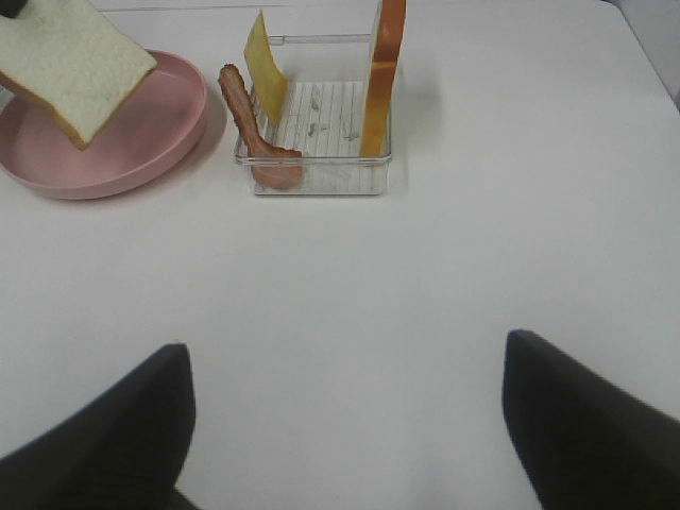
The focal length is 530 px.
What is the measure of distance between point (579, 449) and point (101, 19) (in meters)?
0.46

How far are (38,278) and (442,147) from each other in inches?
14.41

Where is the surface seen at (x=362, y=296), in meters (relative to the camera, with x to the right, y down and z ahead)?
(0.016, 0.046, 0.402)

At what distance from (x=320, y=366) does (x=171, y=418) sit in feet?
0.89

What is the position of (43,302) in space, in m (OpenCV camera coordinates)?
(-0.231, 0.052, 0.416)

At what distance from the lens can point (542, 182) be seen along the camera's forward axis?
46.7 centimetres

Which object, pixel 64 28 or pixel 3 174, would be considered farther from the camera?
pixel 3 174

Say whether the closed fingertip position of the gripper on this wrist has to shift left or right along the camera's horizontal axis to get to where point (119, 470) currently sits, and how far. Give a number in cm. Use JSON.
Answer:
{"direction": "left", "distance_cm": 3.5}

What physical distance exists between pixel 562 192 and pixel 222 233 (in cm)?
29.2

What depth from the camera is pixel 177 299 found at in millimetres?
411

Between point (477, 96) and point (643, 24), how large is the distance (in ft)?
0.69

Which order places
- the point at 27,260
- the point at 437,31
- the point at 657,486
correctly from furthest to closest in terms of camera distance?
the point at 437,31 → the point at 27,260 → the point at 657,486

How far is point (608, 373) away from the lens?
35.4 centimetres

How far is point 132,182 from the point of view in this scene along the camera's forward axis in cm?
47.1

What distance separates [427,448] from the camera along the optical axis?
329 mm

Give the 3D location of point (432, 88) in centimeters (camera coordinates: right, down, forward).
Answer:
(9.7, -15.5, 56.1)

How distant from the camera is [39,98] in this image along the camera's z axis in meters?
0.40

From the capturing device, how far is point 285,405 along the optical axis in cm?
35.2

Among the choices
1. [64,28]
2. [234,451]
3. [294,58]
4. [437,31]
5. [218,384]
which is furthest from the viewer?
[437,31]

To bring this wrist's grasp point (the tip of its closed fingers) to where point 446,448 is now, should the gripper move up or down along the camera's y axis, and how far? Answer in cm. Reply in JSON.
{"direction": "down", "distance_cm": 10.0}

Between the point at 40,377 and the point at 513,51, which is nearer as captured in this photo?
the point at 40,377

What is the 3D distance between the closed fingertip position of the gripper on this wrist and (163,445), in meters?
0.04

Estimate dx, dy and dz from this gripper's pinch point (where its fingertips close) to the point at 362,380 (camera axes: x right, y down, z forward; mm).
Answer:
(14, 67, 239)

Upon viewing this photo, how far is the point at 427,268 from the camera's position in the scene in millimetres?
415

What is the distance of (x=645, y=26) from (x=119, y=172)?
565 millimetres

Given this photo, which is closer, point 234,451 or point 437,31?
point 234,451

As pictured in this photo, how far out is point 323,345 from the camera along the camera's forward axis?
0.38m
